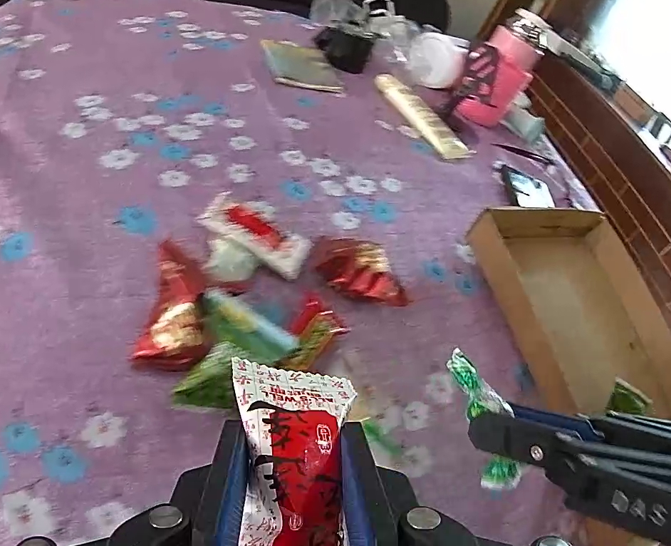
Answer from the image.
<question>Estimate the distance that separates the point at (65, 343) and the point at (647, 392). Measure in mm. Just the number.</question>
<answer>491</answer>
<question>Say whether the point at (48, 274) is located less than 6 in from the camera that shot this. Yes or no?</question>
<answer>no</answer>
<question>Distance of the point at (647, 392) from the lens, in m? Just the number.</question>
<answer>0.35</answer>
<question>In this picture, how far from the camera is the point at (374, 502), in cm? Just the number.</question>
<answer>8</answer>
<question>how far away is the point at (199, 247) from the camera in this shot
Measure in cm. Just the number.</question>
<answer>27</answer>
